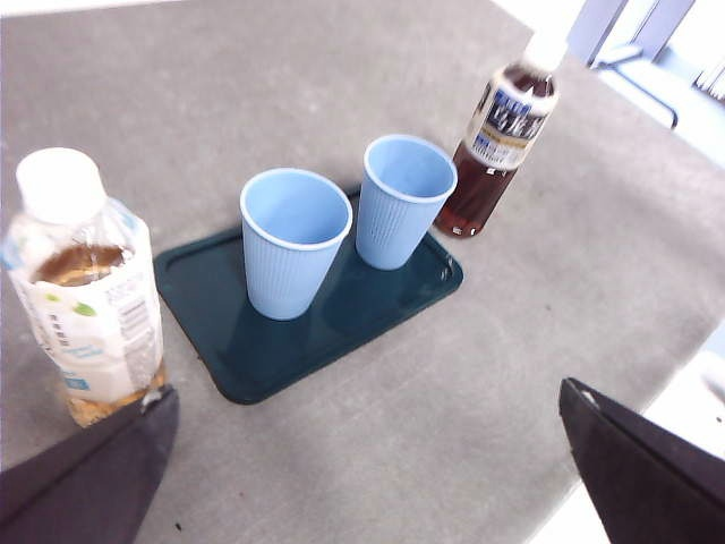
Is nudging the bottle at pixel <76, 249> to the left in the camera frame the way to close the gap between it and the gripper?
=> no
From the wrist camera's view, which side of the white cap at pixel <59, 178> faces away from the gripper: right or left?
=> left
